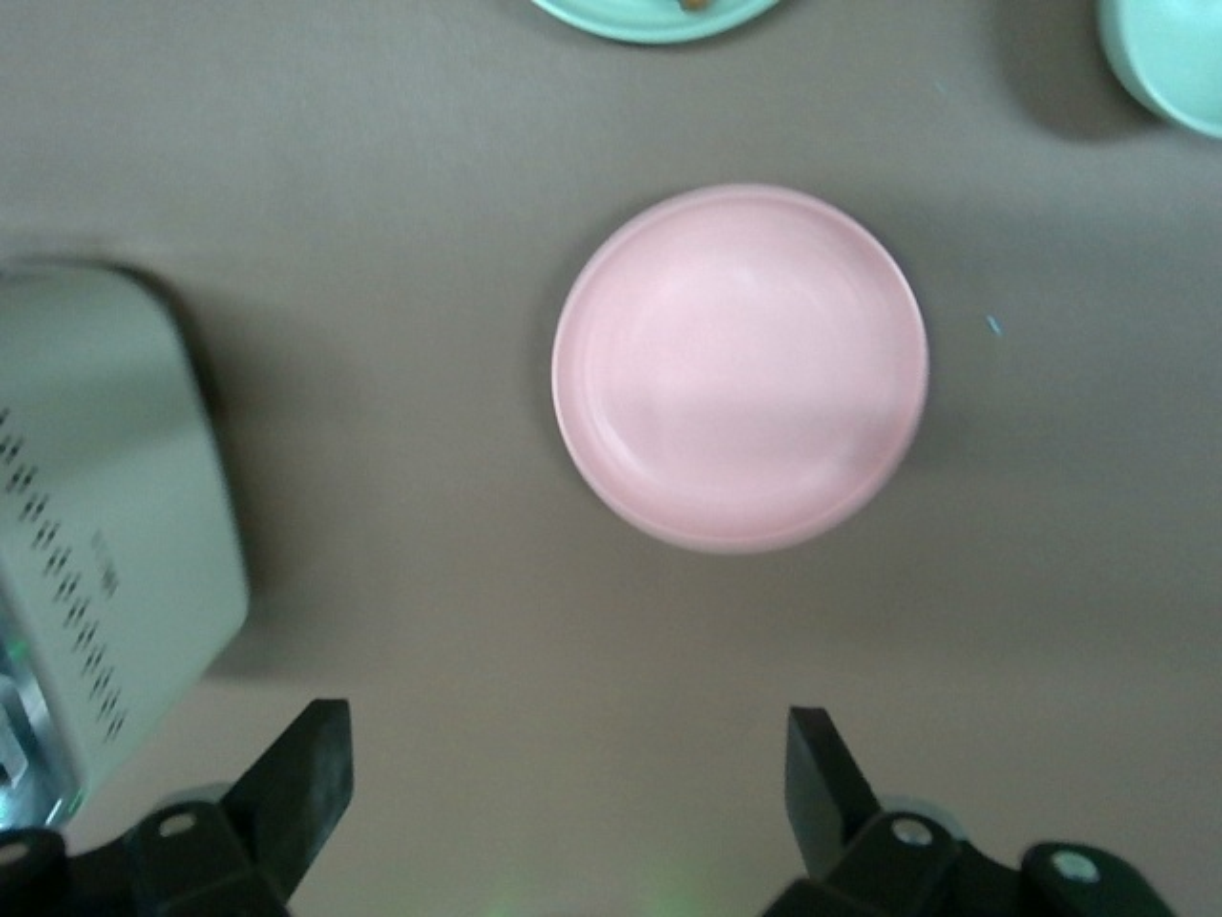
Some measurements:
<question>Does the pink plate at [739, 362] fit in 320 mm of space side to side? Return a boolean.</question>
<answer>True</answer>
<question>Compare the depth of the blue plate at [652, 29] and the pink plate at [739, 362]; which is closer to the camera?</question>
<answer>The blue plate</answer>
